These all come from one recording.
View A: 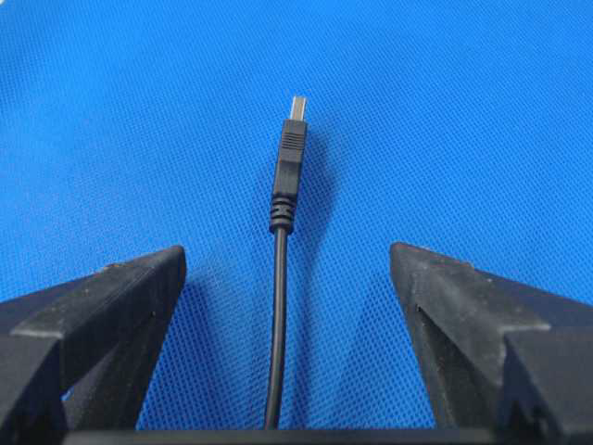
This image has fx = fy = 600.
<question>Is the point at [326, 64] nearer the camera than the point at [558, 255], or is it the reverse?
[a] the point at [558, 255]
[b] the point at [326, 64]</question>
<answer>a</answer>
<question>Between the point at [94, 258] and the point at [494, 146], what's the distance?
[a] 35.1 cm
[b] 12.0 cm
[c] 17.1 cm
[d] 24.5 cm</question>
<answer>b</answer>
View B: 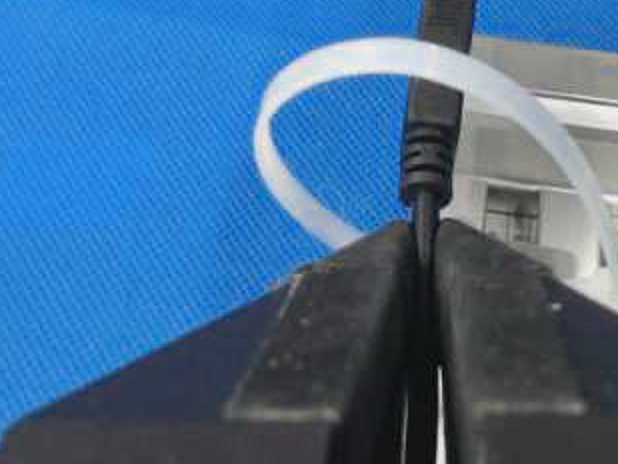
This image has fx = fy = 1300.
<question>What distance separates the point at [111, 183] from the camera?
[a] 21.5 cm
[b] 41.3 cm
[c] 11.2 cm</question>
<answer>a</answer>
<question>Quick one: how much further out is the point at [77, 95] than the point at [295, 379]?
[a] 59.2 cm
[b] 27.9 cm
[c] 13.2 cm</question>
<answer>c</answer>
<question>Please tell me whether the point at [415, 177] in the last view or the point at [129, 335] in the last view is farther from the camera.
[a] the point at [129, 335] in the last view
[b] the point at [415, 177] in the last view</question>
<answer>a</answer>
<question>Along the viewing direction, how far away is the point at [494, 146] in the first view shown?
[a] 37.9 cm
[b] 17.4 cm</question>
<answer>b</answer>
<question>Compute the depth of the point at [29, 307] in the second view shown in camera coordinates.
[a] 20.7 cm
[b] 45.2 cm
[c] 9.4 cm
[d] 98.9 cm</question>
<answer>a</answer>
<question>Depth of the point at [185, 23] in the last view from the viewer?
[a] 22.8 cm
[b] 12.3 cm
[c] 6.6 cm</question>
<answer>a</answer>
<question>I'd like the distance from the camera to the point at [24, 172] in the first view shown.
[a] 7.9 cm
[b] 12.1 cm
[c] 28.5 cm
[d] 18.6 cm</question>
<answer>d</answer>
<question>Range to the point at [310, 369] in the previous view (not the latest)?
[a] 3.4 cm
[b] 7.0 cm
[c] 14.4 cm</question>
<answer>c</answer>
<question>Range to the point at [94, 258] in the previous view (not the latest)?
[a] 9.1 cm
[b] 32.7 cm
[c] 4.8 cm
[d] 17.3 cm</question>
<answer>d</answer>
